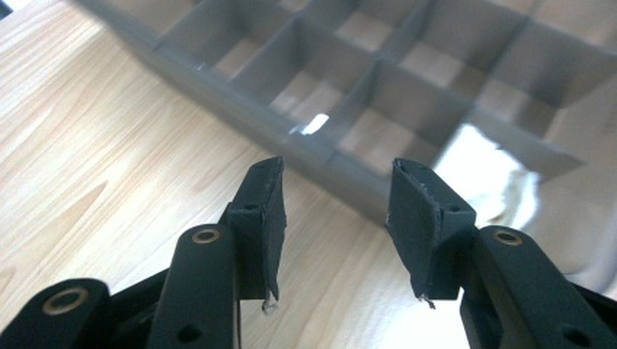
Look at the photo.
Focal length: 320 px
the spot at column 571, row 26 camera range: 24.9 centimetres
the spot at column 268, row 86 distance to camera: 21.9 centimetres
camera-to-spot at column 414, row 22 distance: 21.3 centimetres
range to the spot at column 99, row 233: 20.2 centimetres
the spot at column 414, row 22 / the spot at column 571, row 26 distance: 14.3 centimetres
deeper of the spot at column 173, row 240 and the spot at column 409, row 170: The spot at column 173, row 240
distance camera to the spot at column 591, row 217: 19.0 centimetres
